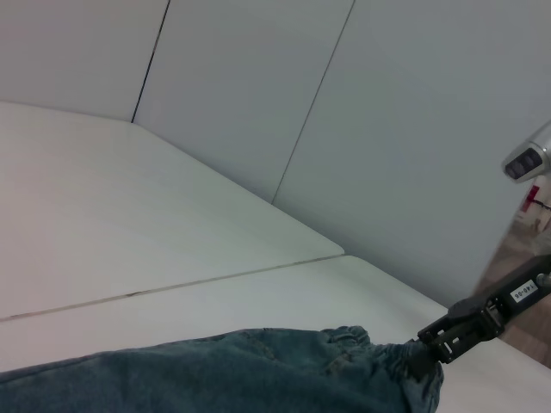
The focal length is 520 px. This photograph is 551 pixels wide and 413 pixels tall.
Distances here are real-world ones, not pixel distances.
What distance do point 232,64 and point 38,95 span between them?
1.176 feet

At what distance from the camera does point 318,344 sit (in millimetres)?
487

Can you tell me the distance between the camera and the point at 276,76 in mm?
989

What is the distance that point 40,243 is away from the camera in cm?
50.7

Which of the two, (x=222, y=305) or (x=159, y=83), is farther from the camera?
(x=159, y=83)

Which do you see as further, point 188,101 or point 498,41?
point 188,101

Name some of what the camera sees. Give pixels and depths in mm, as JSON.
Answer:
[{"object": "waistband", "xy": [379, 358], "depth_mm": 499}]

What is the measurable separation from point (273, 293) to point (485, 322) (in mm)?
223

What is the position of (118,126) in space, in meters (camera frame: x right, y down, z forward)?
(-0.308, -0.168, 1.073)

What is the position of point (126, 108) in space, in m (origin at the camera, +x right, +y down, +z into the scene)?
(-0.300, -0.210, 1.100)

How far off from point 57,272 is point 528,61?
70.4cm

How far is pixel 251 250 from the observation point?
2.298 feet

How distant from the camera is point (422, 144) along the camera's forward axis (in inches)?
33.81

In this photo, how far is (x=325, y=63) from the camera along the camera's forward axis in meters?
0.94

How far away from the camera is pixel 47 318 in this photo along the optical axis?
40.4 centimetres

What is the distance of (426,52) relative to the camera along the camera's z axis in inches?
33.53

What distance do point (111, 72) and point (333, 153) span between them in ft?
1.52
